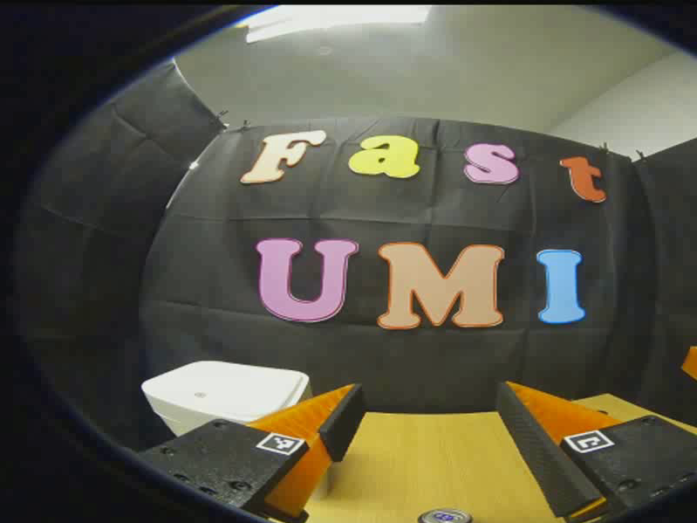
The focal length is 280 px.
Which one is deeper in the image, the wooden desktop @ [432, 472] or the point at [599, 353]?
the point at [599, 353]
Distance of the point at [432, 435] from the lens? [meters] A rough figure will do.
0.55 metres
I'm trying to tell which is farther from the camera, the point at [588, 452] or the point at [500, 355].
the point at [500, 355]
